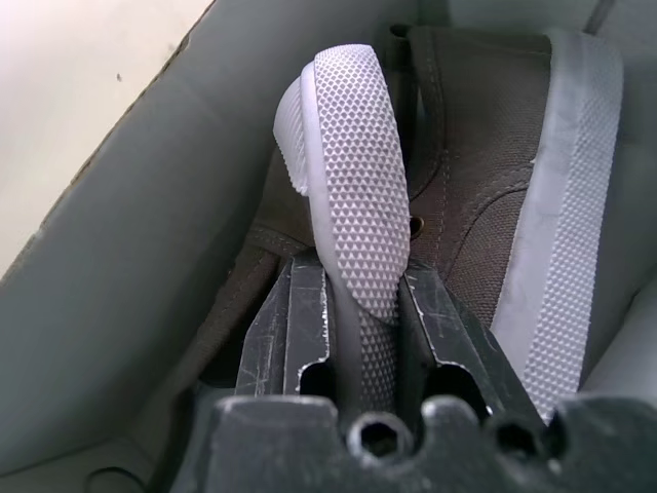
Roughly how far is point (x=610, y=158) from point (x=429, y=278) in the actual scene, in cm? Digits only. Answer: 6.6
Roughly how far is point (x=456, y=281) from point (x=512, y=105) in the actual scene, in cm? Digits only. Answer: 5.3
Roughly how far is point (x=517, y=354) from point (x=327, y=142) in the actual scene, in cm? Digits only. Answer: 6.1
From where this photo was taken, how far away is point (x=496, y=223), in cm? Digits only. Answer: 10.2
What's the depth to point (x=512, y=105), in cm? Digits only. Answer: 11.2
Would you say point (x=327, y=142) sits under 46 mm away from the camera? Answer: Nope
